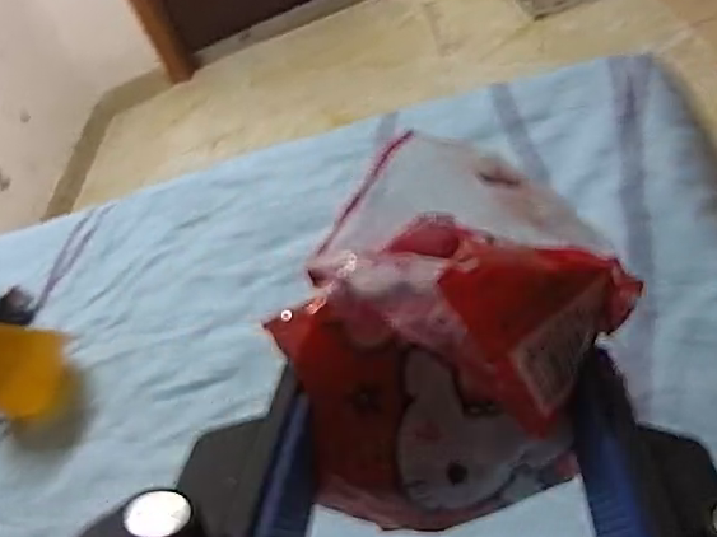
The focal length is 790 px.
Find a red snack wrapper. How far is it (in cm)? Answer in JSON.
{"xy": [451, 322], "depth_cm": 10.0}
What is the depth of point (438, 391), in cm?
10.4
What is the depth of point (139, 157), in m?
2.241
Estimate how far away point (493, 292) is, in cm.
10.1
